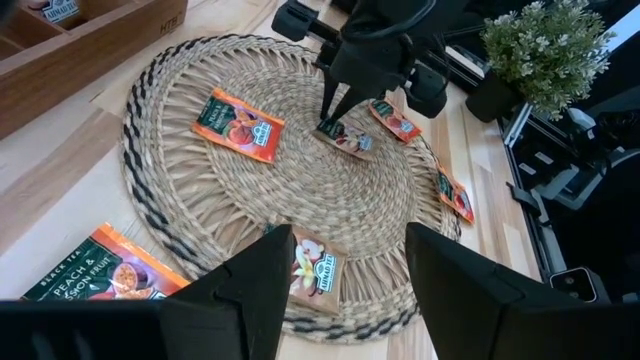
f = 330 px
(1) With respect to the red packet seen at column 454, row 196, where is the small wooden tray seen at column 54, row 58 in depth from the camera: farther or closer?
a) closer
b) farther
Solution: a)
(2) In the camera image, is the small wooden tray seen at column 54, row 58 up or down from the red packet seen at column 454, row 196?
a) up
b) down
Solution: a)
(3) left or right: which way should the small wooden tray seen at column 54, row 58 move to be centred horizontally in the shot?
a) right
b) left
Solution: a)
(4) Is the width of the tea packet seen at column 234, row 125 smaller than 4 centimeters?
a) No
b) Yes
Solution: a)
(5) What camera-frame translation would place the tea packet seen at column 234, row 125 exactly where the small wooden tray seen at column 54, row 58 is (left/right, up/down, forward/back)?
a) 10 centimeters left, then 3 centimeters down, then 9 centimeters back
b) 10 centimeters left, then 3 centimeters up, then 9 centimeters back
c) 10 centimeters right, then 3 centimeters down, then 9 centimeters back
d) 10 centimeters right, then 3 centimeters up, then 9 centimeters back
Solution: b)
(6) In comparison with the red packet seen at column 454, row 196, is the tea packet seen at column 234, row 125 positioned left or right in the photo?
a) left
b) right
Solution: a)
